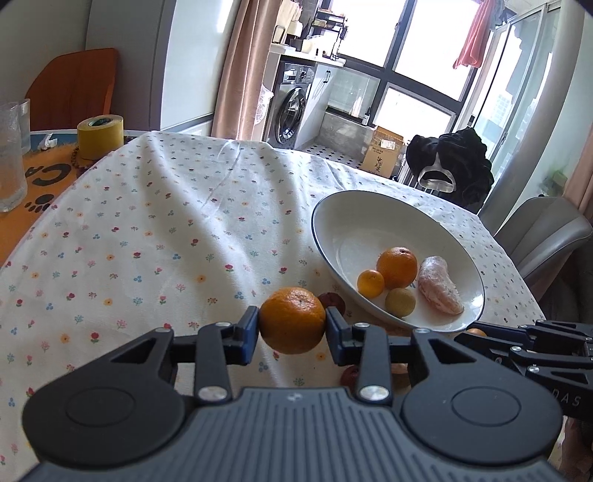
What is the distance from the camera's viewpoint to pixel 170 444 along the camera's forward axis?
0.131 feet

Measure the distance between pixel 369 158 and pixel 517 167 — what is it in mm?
1545

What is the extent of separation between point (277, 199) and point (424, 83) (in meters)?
2.65

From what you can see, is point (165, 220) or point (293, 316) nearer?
point (293, 316)

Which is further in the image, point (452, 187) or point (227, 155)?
point (452, 187)

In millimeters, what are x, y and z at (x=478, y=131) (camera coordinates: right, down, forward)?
(1416, -885, 1620)

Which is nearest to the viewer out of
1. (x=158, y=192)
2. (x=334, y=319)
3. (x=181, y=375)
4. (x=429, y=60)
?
(x=334, y=319)

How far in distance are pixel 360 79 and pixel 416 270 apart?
9.031ft

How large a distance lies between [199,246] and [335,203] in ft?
0.51

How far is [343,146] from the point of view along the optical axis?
2716 mm

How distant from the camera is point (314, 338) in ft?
0.42

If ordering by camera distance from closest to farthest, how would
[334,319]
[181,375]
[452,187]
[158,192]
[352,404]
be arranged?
[352,404] → [334,319] → [181,375] → [158,192] → [452,187]

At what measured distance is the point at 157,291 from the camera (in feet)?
0.65

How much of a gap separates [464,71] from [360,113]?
3.947ft

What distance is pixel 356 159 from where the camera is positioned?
2700 mm

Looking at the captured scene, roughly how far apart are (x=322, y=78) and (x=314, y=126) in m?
0.53

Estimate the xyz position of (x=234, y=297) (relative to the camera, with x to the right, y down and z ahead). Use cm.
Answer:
(-4.4, 3.8, 20.2)

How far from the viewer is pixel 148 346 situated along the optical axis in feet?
0.27

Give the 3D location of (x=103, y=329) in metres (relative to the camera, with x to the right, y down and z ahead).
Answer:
(-0.137, 0.059, 0.159)

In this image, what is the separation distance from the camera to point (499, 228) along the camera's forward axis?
108.0 centimetres

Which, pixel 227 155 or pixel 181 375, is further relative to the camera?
pixel 227 155

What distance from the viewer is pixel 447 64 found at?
73.38 inches

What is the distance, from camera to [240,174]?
371 mm
